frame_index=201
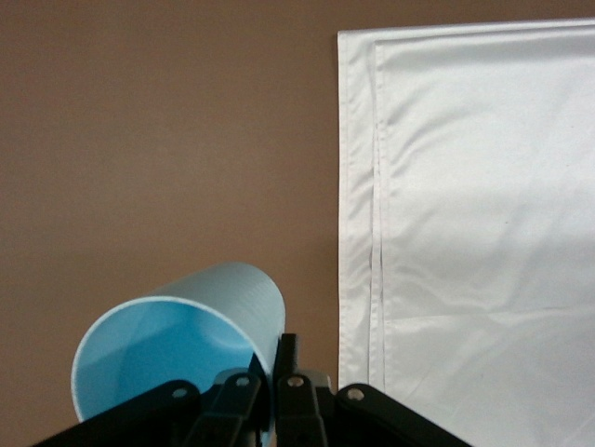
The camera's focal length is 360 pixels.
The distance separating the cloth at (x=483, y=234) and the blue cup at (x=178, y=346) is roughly 0.416 m.
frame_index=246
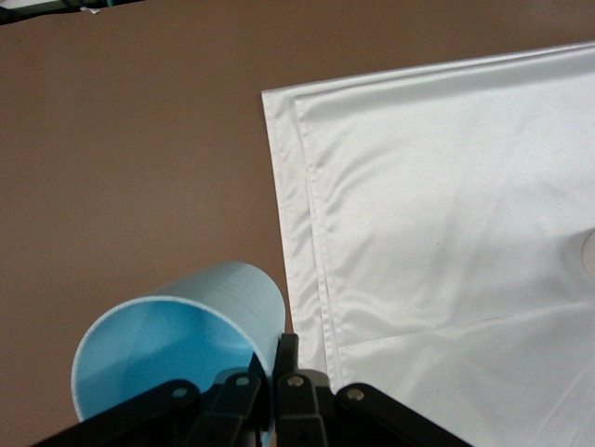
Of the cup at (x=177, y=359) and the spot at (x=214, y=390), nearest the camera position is the spot at (x=214, y=390).
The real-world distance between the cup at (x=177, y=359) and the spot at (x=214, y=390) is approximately 0.077 m.
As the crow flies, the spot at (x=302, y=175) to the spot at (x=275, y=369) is 0.394 m.
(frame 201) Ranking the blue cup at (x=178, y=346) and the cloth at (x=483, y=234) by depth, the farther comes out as the cloth.
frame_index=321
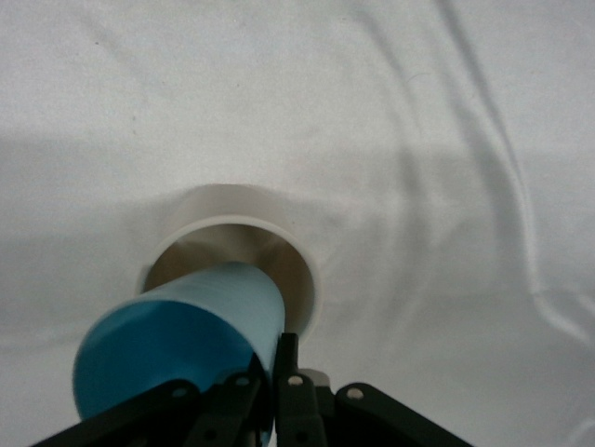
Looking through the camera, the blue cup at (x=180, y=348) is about 0.196 m away.
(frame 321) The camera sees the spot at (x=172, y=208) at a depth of 0.249 m.
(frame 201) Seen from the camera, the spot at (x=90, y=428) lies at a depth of 0.094 m.
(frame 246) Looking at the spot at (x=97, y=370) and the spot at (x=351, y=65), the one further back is the spot at (x=351, y=65).
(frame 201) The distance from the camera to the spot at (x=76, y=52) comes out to 0.461 m.
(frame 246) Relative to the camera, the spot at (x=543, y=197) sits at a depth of 0.496 m.
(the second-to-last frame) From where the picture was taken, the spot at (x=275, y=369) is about 0.131 m away.
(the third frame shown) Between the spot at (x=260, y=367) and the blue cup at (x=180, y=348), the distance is 0.085 m.
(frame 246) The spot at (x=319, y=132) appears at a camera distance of 0.499 m.
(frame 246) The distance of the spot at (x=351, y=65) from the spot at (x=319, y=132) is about 0.102 m.
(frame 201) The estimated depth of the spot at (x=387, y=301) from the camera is 0.484 m.
